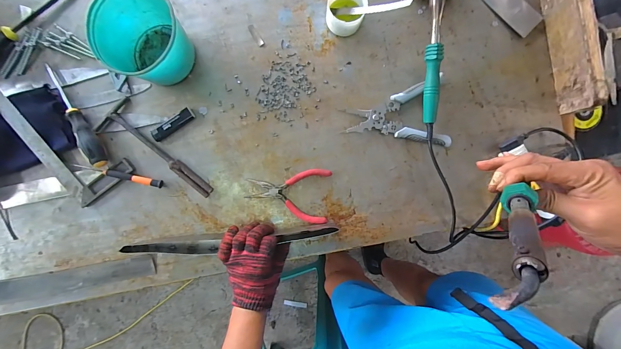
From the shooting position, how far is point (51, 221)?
0.521 meters

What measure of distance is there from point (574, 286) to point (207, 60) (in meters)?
1.761

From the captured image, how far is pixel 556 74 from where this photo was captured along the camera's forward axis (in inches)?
20.59

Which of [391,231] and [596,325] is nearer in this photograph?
[391,231]

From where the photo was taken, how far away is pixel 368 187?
52.7 centimetres

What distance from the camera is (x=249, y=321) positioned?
0.454 metres

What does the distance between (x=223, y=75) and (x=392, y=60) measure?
0.307 meters

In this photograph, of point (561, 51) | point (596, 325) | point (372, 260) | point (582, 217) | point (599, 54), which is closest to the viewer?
point (582, 217)

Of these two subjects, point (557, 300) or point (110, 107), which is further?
point (557, 300)

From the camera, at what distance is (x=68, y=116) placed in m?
0.494

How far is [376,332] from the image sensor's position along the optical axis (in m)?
0.581

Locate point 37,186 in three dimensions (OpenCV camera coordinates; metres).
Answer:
(-0.481, 0.022, 0.510)

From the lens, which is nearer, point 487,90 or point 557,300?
point 487,90

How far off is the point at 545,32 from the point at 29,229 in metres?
0.998

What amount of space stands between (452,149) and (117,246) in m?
0.626

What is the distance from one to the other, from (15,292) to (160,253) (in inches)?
10.92

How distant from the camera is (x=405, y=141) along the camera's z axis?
0.526 m

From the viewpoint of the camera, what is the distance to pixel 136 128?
0.513 m

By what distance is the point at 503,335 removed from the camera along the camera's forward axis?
0.452m

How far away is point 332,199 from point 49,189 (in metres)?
0.498

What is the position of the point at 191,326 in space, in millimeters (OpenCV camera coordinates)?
(-526, 670, 1275)

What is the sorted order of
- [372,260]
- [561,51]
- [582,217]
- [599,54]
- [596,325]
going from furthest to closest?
[596,325]
[372,260]
[561,51]
[599,54]
[582,217]

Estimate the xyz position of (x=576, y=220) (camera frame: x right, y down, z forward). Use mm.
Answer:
(259, 44, 282)
